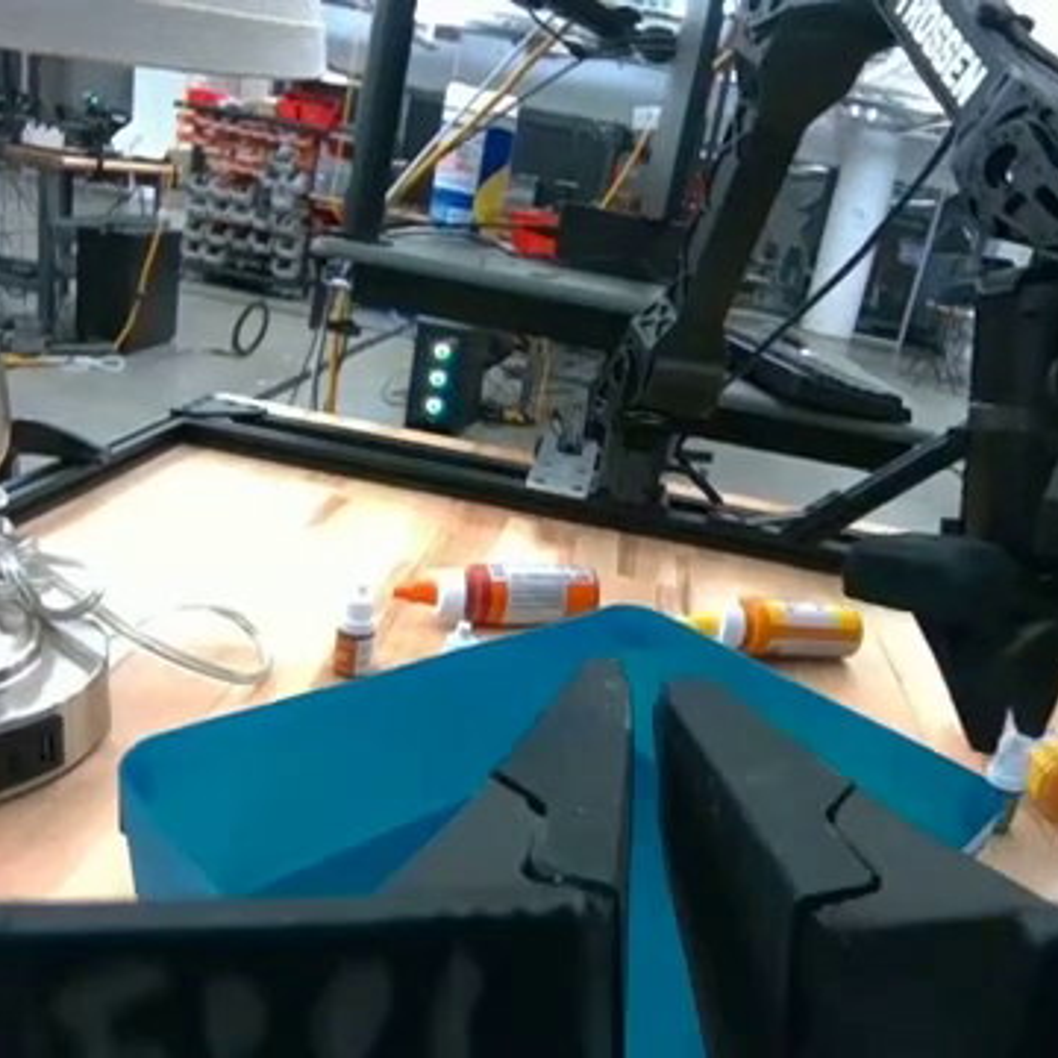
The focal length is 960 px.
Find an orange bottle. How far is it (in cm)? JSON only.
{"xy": [509, 592], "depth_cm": 59.7}
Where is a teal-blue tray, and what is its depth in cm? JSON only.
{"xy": [286, 797], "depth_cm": 33.4}
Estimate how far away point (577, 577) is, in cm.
61.4
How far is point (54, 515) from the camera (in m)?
0.661
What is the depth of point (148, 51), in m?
0.276
